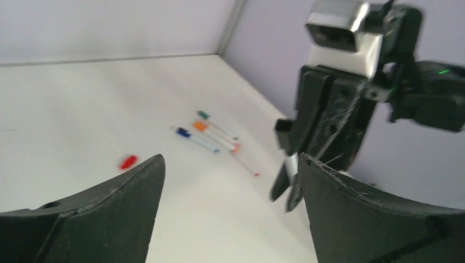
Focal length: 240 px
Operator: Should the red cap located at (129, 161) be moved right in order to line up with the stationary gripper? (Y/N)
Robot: Y
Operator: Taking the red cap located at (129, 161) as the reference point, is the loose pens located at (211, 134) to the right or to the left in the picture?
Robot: Right
